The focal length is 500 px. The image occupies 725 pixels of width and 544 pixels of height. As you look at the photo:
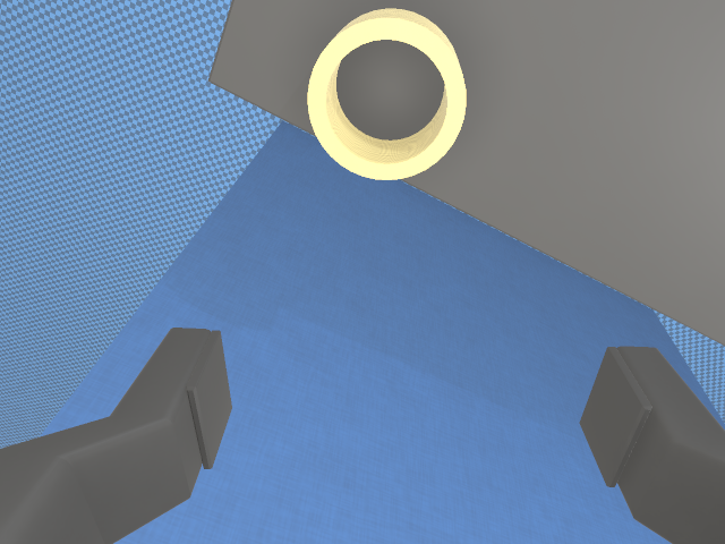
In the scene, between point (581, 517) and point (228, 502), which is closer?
point (228, 502)

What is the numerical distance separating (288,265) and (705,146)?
0.506m

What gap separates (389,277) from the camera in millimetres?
813

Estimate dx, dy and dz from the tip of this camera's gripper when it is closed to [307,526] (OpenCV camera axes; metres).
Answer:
(-0.059, 0.201, 0.329)

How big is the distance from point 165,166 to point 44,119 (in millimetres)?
284

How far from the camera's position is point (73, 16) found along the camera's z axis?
101.9 centimetres

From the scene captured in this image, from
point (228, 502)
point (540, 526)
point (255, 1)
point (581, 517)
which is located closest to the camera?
point (255, 1)

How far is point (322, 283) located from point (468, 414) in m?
0.266

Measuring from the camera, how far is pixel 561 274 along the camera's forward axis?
1.165 meters

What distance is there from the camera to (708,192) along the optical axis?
0.370 m

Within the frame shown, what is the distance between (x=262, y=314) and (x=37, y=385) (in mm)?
1465

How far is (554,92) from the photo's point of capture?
1.124 ft

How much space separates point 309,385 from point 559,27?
0.418 m

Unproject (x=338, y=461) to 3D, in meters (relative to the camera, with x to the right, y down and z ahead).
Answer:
(-0.025, 0.192, 0.506)

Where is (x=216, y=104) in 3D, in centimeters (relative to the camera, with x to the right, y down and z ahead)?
(-31.7, -36.4, 109.0)

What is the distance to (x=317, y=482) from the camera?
0.479 m

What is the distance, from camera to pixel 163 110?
1.109 m

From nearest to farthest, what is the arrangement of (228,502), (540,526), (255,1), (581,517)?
1. (255,1)
2. (228,502)
3. (540,526)
4. (581,517)

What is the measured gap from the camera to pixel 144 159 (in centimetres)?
117.8

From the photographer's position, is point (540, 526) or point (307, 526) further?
point (540, 526)

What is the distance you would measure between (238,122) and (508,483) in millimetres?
895

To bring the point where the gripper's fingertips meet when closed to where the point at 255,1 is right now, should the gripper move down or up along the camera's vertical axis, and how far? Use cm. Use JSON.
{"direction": "up", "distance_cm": 20.2}

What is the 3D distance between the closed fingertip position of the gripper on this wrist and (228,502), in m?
0.379

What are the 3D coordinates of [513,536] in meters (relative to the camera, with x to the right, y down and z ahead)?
(0.162, 0.284, 0.537)

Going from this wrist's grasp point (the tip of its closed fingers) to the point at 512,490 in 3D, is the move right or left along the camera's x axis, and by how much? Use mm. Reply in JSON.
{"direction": "right", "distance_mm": 165}

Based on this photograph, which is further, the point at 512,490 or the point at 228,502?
the point at 512,490

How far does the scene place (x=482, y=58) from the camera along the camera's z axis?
335mm
